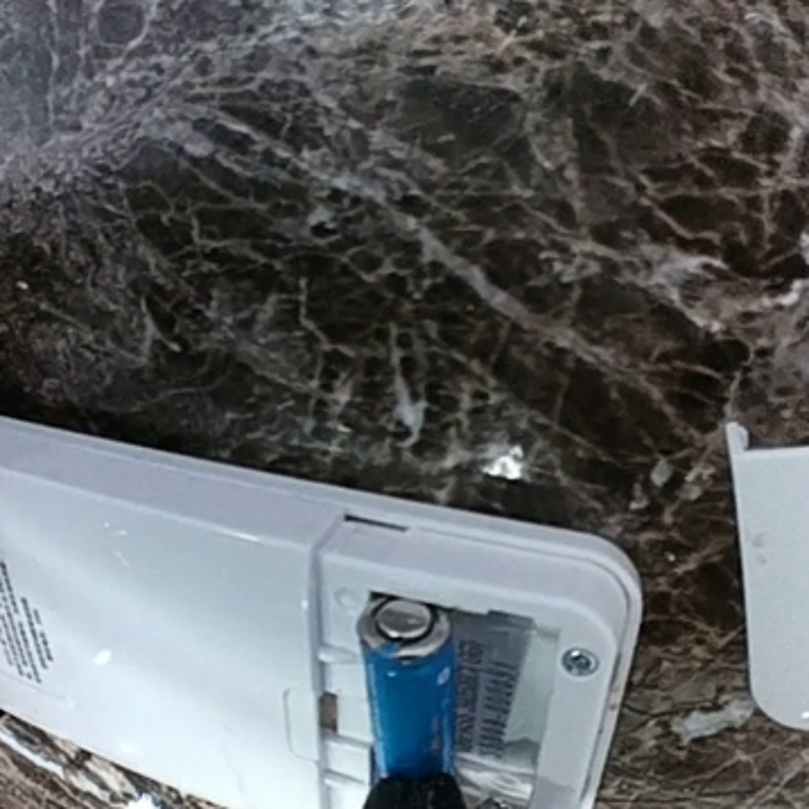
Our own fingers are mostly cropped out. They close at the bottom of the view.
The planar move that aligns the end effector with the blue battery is 0.0 cm left and 2.9 cm up.
